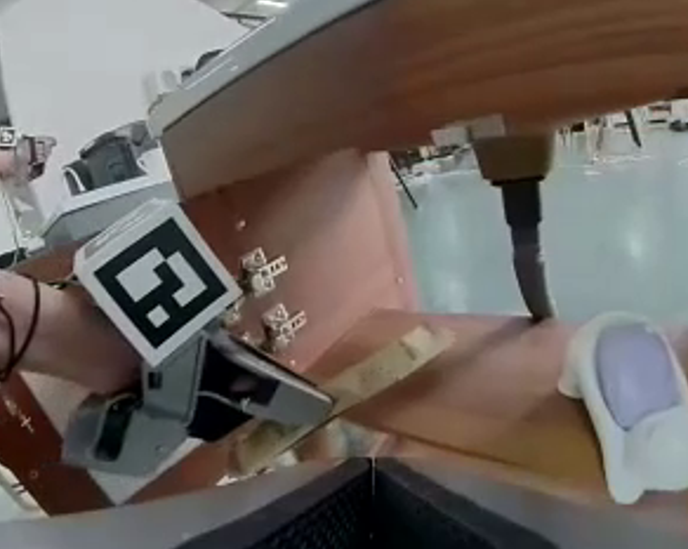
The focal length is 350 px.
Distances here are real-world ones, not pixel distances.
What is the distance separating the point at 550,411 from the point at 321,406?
0.208m

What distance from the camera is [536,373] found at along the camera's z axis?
0.331 meters

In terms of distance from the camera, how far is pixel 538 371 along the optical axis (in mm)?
334

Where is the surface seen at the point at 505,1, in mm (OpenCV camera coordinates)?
(66, -118, 122)

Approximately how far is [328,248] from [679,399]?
0.431 metres

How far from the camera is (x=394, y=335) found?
0.488 m

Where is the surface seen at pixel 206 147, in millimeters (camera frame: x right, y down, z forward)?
(-120, -110, 293)

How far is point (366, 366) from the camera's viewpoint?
0.283 m

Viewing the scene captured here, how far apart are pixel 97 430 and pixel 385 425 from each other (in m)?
0.254

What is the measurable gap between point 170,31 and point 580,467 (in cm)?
508.8

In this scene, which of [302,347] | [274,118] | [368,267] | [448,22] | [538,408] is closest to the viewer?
[448,22]

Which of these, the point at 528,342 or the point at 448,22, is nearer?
the point at 448,22

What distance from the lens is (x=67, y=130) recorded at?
8.468 feet

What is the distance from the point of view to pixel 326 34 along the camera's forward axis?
0.596 feet

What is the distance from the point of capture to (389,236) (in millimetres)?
636

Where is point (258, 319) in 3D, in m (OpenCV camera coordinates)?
(-0.098, 0.050, 0.399)

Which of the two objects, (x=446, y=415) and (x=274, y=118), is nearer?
(x=274, y=118)

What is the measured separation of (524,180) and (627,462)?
0.835ft

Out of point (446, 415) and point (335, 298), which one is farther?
point (335, 298)

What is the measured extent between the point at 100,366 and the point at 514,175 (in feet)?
1.169

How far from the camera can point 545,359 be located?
345 millimetres

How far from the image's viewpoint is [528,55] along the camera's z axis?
0.415ft

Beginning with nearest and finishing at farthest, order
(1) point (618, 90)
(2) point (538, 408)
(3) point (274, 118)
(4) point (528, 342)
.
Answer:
(1) point (618, 90), (3) point (274, 118), (2) point (538, 408), (4) point (528, 342)
